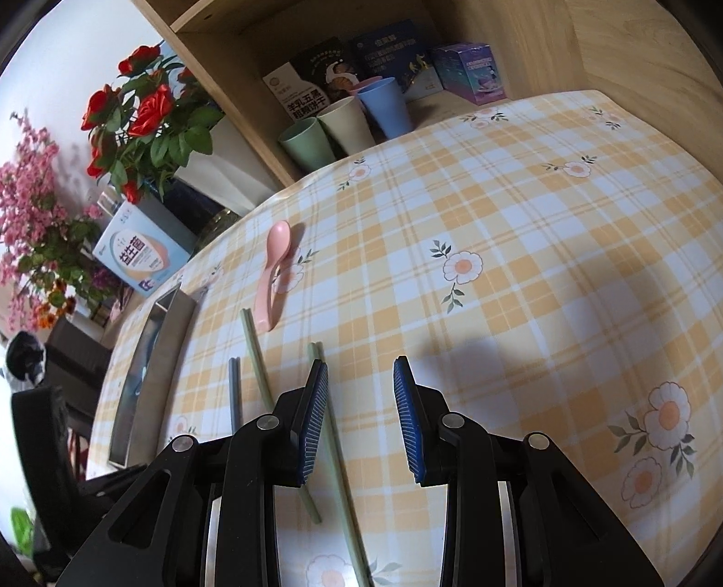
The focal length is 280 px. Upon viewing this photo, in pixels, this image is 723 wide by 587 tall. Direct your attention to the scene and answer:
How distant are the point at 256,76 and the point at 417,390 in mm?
595

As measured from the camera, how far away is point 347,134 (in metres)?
0.409

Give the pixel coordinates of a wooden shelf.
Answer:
[615, 55]

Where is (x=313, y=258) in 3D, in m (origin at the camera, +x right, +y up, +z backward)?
(-0.050, 0.037, -0.292)

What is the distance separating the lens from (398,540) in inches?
4.26

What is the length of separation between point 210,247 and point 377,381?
449 millimetres

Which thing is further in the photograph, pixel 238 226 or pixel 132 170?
pixel 238 226

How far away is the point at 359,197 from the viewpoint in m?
0.323

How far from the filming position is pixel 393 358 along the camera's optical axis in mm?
181

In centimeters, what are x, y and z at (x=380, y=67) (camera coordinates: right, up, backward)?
(4.3, 49.4, -47.6)

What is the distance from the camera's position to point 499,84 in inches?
14.27

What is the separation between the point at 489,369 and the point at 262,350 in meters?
0.191

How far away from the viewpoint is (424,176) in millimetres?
289

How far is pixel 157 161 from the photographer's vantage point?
0.955 ft

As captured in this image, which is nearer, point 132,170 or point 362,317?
point 362,317

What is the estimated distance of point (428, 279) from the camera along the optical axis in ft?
0.676

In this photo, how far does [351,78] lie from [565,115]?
0.399 metres

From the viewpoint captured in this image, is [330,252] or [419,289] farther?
[330,252]
